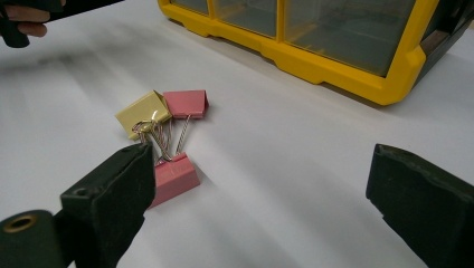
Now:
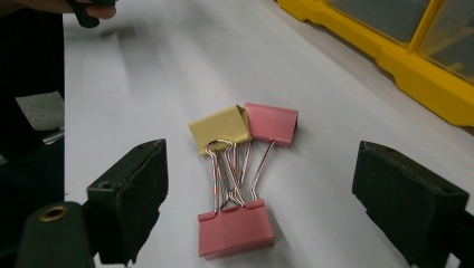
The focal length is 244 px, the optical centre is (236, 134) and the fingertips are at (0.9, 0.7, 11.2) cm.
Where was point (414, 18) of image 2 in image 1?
[273, 21]
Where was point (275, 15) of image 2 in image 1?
[184, 35]
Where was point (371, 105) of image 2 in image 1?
[262, 82]
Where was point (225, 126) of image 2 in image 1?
[146, 110]
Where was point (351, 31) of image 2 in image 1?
[240, 36]
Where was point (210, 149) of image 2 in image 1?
[137, 129]
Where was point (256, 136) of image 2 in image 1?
[175, 114]
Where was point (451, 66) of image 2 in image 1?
[306, 47]
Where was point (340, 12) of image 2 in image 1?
[230, 25]
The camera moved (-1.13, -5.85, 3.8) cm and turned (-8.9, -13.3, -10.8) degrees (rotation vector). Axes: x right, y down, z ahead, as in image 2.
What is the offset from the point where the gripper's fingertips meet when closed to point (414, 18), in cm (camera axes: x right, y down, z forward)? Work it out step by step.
Match in image 1: (273, 21)
Lens distortion: small
With the camera's turn undone = (273, 21) rotated by (8.9, 13.3, 10.8) degrees = (370, -24)
Parallax in x = 370 - 414 = -44 px
Pixels from centre = 370 - 236 = 134 px
Depth = (focal length * move right - pixels from centre * move ahead) / parallax = (244 * (-1.13) - 134 * 3.8) / (-44) = (-275.72 - 509.2) / (-44) = -784.92 / (-44) = 17.8 cm
Right of the camera = (x - centre x) * depth / focal length = (414 - 236) * 17.8 / 244 = 13.0 cm
Down from the camera = (y - centre y) * depth / focal length = (18 - 134) * 17.8 / 244 = -8.5 cm
From the fingertips = (right, down, depth) - fingertips = (13.0, -8.5, 17.8) - (0.9, 0.7, 11.2) = (12.1, -9.2, 6.6) cm
Between the fingers? no
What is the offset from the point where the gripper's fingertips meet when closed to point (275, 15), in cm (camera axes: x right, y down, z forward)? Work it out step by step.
Match in image 1: (184, 35)
Lens distortion: small
With the camera's turn undone = (184, 35) rotated by (8.9, 13.3, 10.8) degrees = (264, -14)
Parallax in y = -14 - 15 = -29 px
Pixels from centre = -14 - 134 = -148 px
Depth = (focal length * move down - pixels from centre * move ahead) / parallax = (244 * (-5.85) - (-148) * 3.8) / (-29) = (-1427.4 - (-562.4)) / (-29) = -865 / (-29) = 29.8 cm
Right of the camera = (x - centre x) * depth / focal length = (275 - 236) * 29.8 / 244 = 4.8 cm
Down from the camera = (y - centre y) * depth / focal length = (15 - 134) * 29.8 / 244 = -14.5 cm
From the fingertips = (right, down, depth) - fingertips = (4.8, -14.5, 29.8) - (0.9, 0.7, 11.2) = (3.9, -15.2, 18.6) cm
Between the fingers? no
